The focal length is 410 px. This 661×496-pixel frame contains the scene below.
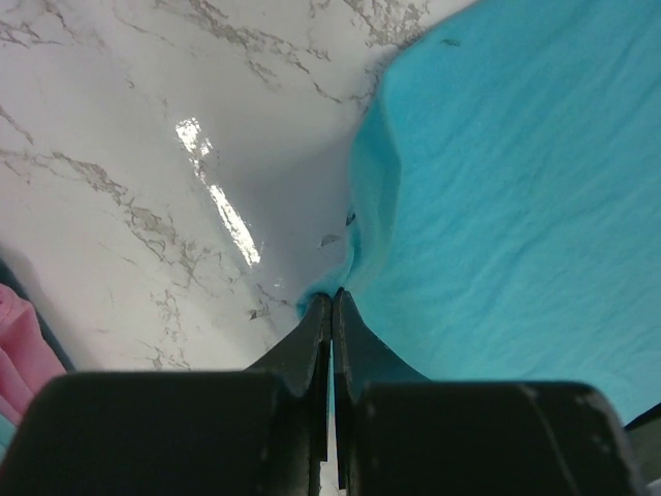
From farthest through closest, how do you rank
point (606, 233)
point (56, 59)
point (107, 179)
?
point (606, 233) > point (107, 179) > point (56, 59)

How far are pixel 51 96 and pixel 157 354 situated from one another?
0.152 metres

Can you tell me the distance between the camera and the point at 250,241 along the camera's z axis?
0.231 m

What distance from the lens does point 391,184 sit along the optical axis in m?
0.227

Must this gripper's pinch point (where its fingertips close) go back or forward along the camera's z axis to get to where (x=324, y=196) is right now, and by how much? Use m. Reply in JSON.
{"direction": "forward", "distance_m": 0.079}

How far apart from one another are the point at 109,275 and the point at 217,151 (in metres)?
0.092

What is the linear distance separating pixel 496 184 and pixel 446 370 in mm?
148

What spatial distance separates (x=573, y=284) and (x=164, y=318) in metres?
0.288

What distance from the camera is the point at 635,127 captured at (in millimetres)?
253

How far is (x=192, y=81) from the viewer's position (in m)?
0.189

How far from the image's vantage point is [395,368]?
78 millimetres

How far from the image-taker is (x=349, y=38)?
0.642 feet

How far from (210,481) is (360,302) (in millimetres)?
235

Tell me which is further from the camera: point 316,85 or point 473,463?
point 316,85

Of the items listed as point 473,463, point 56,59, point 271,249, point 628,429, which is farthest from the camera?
point 628,429

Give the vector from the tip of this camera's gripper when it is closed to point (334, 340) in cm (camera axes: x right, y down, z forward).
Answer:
(0.1, 0.4, -5.0)

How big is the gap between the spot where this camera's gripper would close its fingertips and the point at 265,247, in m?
0.096

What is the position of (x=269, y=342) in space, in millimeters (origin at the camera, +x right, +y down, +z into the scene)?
(-44, 61, 264)

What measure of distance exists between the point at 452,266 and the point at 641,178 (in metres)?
0.143

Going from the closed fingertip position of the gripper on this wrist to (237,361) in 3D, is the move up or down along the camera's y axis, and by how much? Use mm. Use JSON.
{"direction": "down", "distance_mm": 55}

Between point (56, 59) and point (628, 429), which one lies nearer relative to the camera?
point (56, 59)

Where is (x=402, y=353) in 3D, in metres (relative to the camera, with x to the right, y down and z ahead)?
(0.048, 0.076, 0.293)

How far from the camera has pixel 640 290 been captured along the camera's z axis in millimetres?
322

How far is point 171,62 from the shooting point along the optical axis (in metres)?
0.184

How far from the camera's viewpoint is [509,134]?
0.235 meters

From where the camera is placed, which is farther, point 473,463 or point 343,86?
point 343,86

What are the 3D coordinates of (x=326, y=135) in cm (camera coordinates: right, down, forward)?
(-0.5, -6.0, 21.4)
